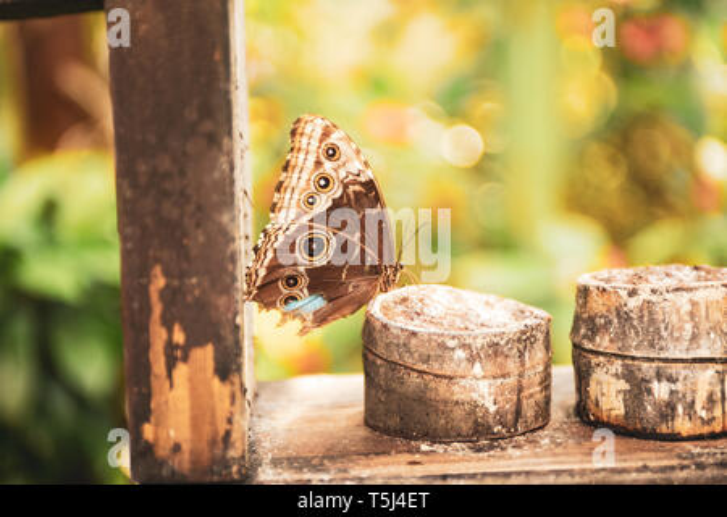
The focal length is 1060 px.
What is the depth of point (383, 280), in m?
0.440
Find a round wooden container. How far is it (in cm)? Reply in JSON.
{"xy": [454, 365], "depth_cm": 38.4}
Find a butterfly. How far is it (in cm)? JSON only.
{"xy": [323, 231], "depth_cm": 42.5}
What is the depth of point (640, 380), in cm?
38.7
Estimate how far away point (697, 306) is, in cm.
38.2
